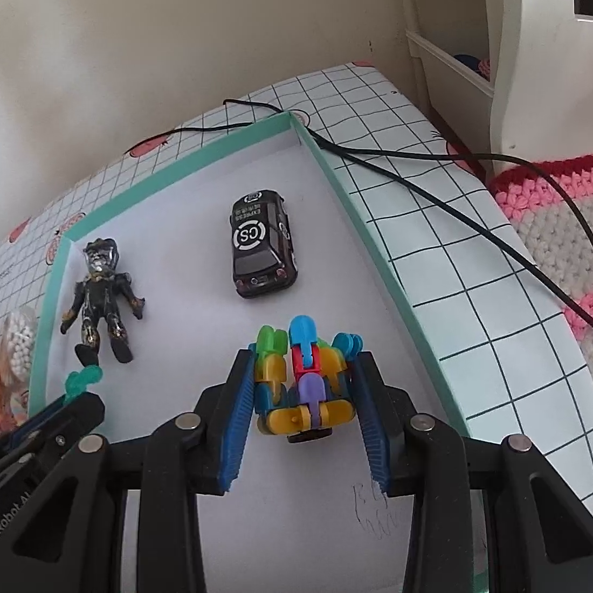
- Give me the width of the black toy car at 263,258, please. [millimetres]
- 32 millimetres
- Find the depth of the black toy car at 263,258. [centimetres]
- 17.1 centimetres
